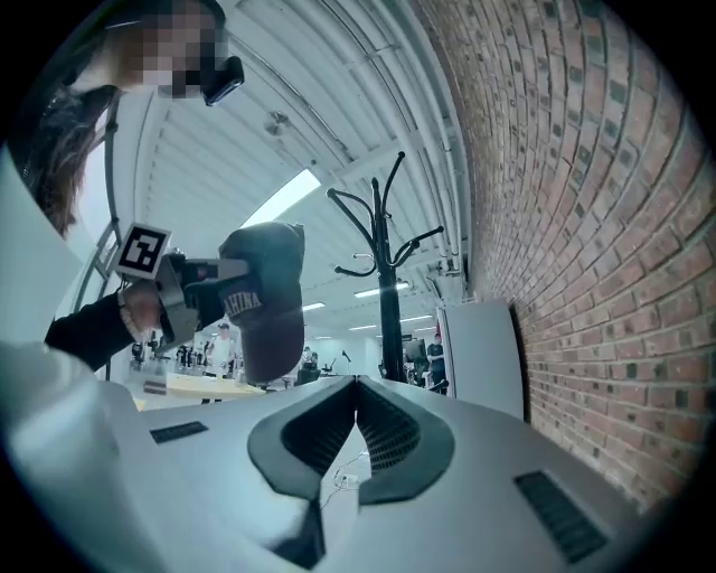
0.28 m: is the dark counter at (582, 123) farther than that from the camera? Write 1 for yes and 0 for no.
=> I'd need a view that shows the dark counter, and this one doesn't.
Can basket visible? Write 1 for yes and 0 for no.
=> 0
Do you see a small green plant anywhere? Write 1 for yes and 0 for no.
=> 0
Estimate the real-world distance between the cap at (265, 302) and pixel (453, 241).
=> ~2.5 m
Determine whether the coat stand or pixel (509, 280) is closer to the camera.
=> the coat stand
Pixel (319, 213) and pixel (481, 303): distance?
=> ~2.2 m
